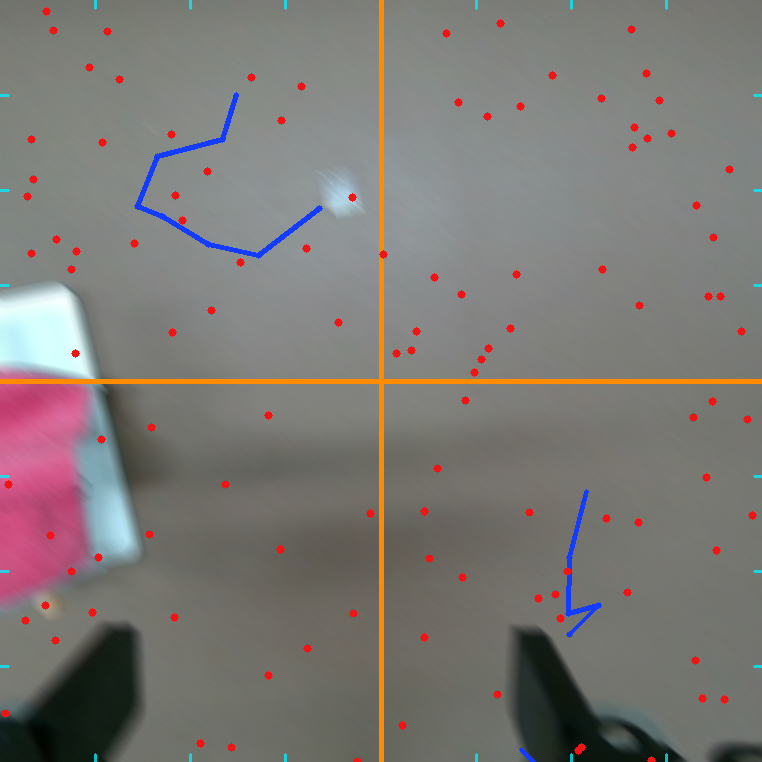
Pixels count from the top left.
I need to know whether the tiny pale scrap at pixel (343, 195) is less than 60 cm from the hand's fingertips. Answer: Yes
